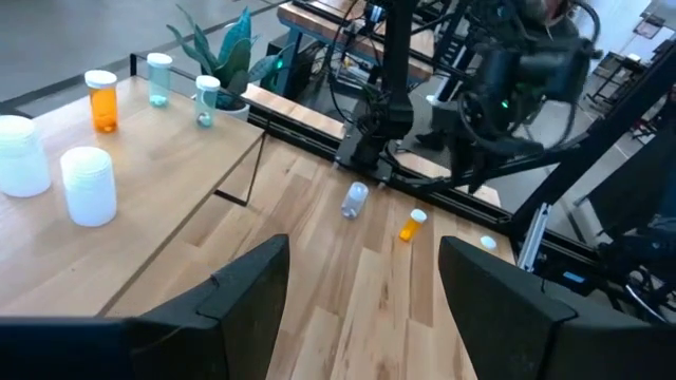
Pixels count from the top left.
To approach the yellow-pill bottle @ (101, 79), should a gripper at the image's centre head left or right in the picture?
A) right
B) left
B) left

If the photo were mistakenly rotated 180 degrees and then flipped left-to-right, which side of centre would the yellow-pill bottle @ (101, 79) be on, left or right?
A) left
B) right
A) left

